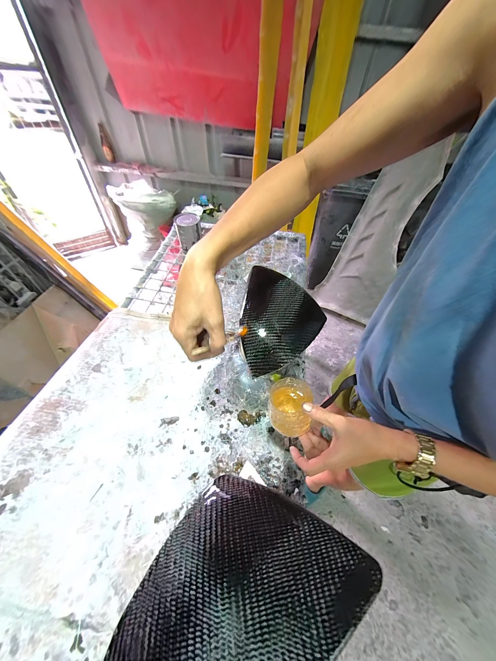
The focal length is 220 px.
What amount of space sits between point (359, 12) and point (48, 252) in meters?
1.984

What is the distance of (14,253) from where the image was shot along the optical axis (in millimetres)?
1154

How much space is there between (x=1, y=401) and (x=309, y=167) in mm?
1484

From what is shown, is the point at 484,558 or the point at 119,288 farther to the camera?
the point at 119,288

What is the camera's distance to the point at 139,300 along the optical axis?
750mm

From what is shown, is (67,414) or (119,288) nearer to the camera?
(67,414)

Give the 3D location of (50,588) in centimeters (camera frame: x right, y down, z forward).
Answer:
(-30.6, 40.1, 34.4)

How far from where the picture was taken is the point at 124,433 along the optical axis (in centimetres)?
48.8

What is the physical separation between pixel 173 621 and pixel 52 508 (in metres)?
0.368

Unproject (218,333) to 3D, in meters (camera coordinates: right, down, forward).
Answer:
(-0.036, 0.003, 0.272)

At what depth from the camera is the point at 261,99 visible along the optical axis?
3.899ft

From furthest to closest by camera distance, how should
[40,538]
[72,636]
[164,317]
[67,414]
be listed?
[164,317] > [67,414] > [40,538] > [72,636]

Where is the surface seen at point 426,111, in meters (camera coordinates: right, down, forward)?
(0.166, -0.203, 0.206)

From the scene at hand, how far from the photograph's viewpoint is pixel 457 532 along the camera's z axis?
948 mm

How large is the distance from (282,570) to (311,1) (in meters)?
1.837

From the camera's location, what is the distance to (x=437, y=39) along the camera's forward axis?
183mm

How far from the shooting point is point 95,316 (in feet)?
4.742

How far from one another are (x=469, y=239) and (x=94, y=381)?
721mm

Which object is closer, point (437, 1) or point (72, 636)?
point (72, 636)

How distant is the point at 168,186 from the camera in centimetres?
179.2

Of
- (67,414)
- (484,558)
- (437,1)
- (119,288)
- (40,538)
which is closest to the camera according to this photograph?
(40,538)

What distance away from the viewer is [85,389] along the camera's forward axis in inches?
21.43

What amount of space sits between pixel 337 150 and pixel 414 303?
0.207 metres
